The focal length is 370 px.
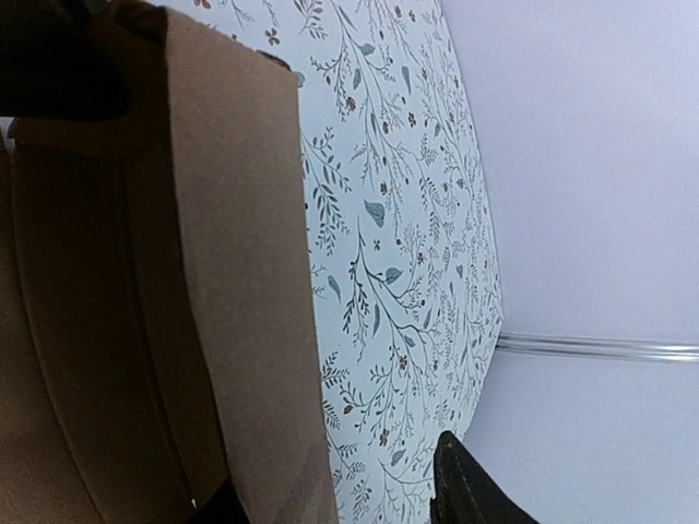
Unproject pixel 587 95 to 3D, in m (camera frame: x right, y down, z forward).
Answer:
(0.345, -0.240, 0.433)

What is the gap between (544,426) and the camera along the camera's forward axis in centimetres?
57.2

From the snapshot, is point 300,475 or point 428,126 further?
point 428,126

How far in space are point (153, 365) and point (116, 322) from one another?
0.03m

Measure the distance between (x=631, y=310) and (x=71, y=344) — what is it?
0.81 metres

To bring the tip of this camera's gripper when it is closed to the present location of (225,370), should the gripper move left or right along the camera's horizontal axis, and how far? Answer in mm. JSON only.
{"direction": "left", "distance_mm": 22}

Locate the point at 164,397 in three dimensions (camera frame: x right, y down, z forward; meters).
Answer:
(-0.088, 0.065, 0.152)

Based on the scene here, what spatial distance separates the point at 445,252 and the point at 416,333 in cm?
11.3

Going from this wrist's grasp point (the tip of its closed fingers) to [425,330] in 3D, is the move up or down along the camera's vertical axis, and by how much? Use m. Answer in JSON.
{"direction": "down", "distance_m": 0.024}

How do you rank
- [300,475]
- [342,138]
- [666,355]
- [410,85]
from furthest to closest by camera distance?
[666,355], [410,85], [342,138], [300,475]

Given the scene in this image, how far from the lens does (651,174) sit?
0.44 metres

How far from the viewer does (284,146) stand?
0.08 m

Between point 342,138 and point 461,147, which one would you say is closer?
point 342,138

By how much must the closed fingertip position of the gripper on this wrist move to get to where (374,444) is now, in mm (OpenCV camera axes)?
(20, 116, 217)

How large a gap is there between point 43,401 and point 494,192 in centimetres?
64.5

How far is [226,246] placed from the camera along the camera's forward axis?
0.06m

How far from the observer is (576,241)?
0.57 metres

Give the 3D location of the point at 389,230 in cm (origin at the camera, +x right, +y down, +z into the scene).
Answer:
(3.3, -2.5, 32.2)

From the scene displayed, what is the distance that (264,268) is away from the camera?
2.88 inches

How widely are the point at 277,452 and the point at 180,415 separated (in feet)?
0.35

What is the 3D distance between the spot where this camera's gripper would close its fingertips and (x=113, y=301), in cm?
11.4

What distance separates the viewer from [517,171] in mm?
563

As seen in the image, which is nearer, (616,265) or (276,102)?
(276,102)

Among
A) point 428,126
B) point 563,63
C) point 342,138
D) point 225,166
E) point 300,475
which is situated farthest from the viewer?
point 563,63

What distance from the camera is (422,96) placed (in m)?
0.38

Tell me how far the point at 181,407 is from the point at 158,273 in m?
0.07

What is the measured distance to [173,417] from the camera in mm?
154
